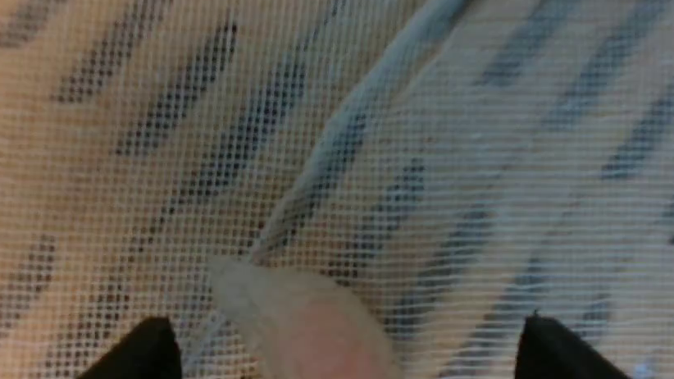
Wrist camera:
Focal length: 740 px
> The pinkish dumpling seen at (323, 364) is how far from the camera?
The distance from the camera to the pinkish dumpling seen at (323, 364) is 12.7 cm.
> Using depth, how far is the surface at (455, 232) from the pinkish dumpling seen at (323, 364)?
The 3D distance between the surface at (455, 232) and the pinkish dumpling seen at (323, 364) comes to 3.3 cm.
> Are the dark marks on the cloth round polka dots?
No, the dark marks are slanted dashes or stripes.
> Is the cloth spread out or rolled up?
Spread out
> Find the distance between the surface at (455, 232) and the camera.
Looking through the camera, the surface at (455, 232) is about 13.5 cm away.
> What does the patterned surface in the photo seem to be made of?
It seems to be made of a woven fabric or mesh.
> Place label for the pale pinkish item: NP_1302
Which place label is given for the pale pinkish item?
NP_1302
